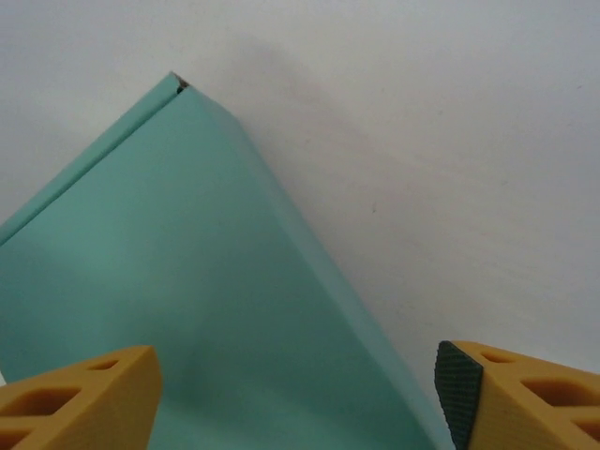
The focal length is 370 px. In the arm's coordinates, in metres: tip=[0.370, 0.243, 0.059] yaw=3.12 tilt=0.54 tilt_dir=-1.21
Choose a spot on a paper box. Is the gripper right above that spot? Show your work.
Paper box: at (188, 310)
Spot straight below the gripper: (307, 360)
Gap right in the image ~ -0.033 m
Gap up in the image ~ 0.012 m
Image right, in the arm's axes = (cos(yaw), sin(yaw)) = (cos(3.12), sin(3.12)) = (-1.000, 0.022)
Image up, in the arm's axes = (-sin(yaw), cos(yaw)) = (-0.022, -1.000)
Move = gap right * image right + gap up * image up = -0.033 * (-1.000, 0.022) + 0.012 * (-0.022, -1.000) = (0.033, -0.013) m
Target = tip + move = (0.370, 0.243) + (0.033, -0.013) = (0.403, 0.230) m
Length of the move = sqrt(0.033**2 + (-0.013)**2) = 0.035 m
Lined up (within 0.02 m)? 0.035 >= 0.02, so no
